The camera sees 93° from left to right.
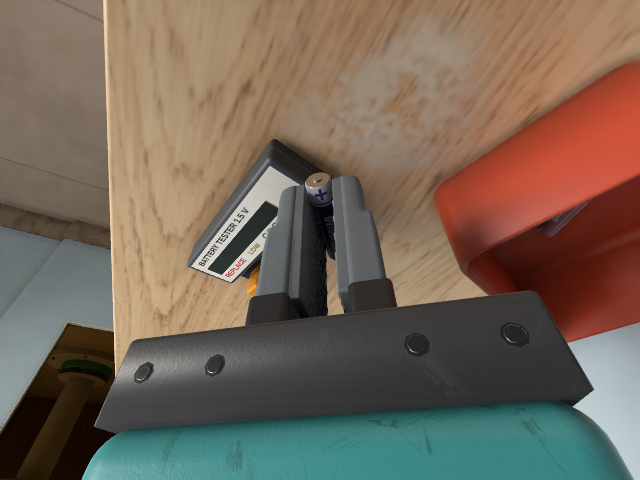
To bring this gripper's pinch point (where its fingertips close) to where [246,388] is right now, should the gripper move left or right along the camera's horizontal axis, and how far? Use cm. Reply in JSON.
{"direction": "left", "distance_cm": 1.9}

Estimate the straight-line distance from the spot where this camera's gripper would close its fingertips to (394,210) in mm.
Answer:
85

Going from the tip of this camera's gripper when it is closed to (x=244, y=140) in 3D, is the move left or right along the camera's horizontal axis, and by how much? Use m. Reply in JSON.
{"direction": "left", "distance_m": 0.045}

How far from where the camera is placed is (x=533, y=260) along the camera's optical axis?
0.774 ft

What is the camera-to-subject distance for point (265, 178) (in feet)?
0.514

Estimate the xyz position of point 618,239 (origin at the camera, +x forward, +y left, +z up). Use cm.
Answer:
(21.6, -21.2, 0.0)

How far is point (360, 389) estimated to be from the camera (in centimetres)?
5.7

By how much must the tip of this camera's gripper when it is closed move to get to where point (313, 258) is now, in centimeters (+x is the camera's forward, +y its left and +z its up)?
(-2.4, 0.6, -1.7)

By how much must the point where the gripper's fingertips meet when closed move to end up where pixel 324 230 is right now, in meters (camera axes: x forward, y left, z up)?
(-0.002, 0.002, -0.006)

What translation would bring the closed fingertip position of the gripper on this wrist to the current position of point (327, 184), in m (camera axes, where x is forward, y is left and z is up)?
(-0.018, 0.001, 0.010)

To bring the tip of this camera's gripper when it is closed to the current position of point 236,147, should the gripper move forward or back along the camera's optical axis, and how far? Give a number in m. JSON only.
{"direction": "forward", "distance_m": 0.037}

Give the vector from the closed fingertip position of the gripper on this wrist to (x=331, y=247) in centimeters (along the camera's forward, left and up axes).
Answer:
(0.6, -0.1, -1.4)

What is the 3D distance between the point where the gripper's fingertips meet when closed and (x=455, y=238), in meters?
0.071

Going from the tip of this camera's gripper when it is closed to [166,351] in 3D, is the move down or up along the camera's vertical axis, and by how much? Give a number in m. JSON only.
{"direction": "down", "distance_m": 0.037}

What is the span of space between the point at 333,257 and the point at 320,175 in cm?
4.2

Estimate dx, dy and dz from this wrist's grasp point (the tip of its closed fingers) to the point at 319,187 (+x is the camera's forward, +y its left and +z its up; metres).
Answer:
(-0.018, 0.004, 0.009)

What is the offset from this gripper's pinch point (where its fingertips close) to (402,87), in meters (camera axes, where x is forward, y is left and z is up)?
(0.015, -0.036, 0.063)

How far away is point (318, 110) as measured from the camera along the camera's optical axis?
0.501 ft
